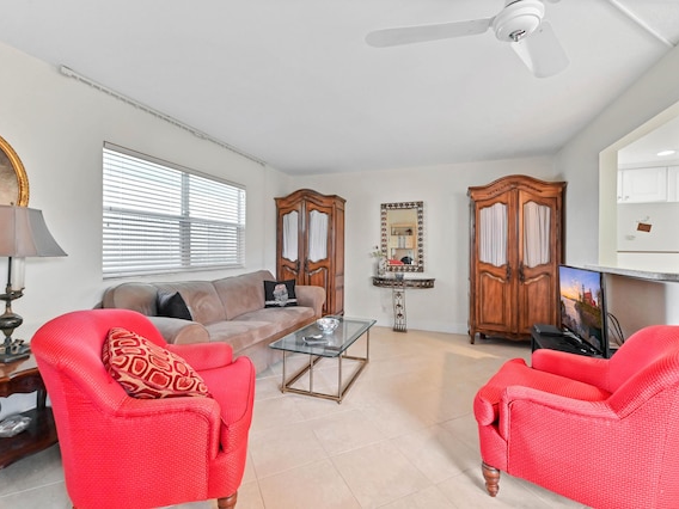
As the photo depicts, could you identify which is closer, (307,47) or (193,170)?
(307,47)

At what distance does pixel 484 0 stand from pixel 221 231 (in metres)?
3.32

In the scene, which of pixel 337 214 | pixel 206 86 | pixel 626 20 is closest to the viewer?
pixel 626 20

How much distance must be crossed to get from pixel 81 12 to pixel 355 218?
3704mm

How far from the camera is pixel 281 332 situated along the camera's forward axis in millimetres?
3141

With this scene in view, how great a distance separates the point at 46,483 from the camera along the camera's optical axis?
1.54 meters

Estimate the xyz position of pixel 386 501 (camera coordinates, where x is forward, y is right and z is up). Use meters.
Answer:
(1.41, 0.22, -1.13)

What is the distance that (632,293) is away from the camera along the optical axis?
2.38 m

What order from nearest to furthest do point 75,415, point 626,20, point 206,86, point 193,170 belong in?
point 75,415 → point 626,20 → point 206,86 → point 193,170

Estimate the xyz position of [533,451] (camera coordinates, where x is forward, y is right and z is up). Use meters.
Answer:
(1.32, 0.83, -0.84)

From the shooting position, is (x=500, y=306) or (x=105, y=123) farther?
(x=500, y=306)

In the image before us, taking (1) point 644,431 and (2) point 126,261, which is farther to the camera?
(2) point 126,261

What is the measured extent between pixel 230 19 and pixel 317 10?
49 centimetres

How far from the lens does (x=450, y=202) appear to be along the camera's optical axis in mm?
4433

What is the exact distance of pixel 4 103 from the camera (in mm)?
1941

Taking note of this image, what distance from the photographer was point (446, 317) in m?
4.47

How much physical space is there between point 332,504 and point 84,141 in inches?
115

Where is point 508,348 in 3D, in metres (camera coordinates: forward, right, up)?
(3.72, 2.05, -1.14)

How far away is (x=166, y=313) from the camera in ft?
8.07

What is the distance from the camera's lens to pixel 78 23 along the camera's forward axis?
1.74 metres

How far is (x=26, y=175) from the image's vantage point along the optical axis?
6.69 feet

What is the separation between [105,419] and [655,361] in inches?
81.9

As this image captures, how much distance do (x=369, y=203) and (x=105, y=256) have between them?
3.40m
